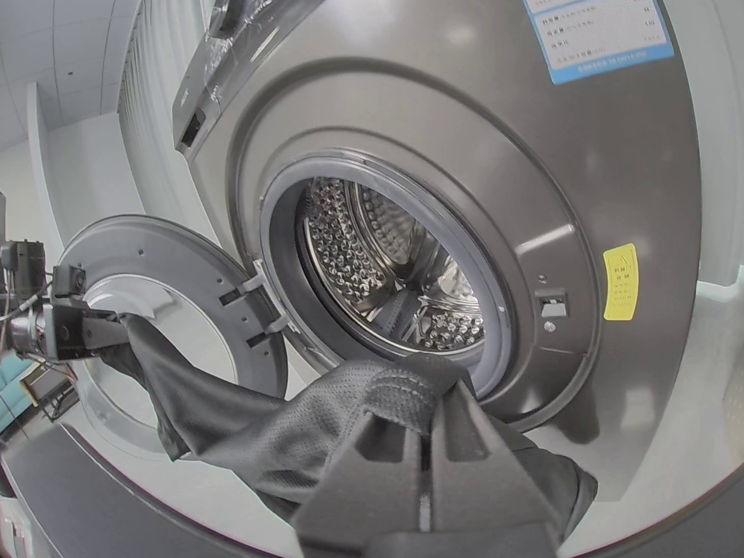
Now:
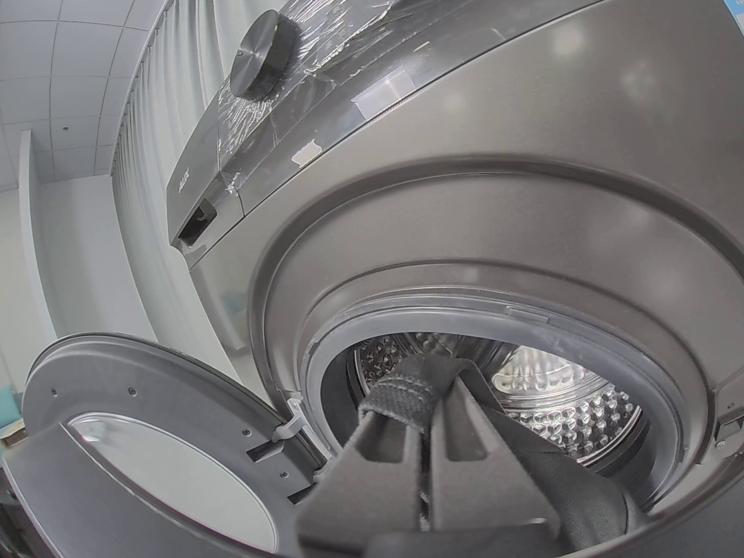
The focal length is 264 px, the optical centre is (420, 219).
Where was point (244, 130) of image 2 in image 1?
[218, 58]
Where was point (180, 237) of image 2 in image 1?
[182, 141]
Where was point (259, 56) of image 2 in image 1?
[223, 10]
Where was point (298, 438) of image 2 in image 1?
[258, 291]
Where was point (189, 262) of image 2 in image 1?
[188, 160]
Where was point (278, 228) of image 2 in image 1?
[240, 119]
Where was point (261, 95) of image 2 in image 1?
[226, 34]
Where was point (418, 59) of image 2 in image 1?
[297, 10]
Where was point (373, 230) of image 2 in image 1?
[286, 113]
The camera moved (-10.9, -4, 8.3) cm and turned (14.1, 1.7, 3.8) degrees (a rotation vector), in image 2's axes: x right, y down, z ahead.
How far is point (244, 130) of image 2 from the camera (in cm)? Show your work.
Match in image 1: (218, 58)
Lens distortion: too large to triangulate
Estimated depth ≈ 15.6 cm
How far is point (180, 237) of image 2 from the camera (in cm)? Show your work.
Match in image 1: (182, 141)
Lens distortion: too large to triangulate
Estimated depth ≈ 25.5 cm
